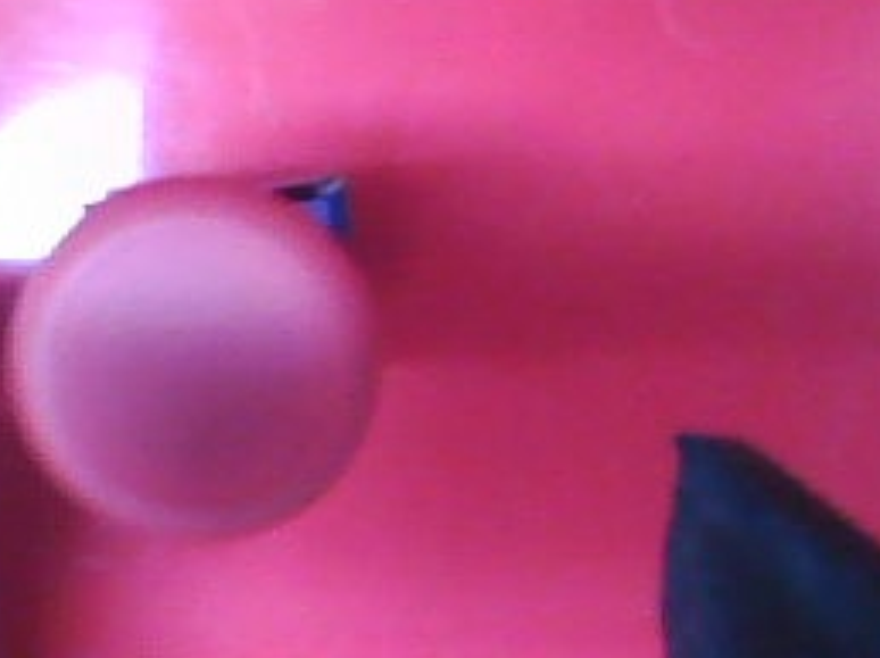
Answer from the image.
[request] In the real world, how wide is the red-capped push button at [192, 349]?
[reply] It's about 3.8 centimetres across.
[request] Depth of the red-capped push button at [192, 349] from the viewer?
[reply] Its depth is about 17.1 centimetres.
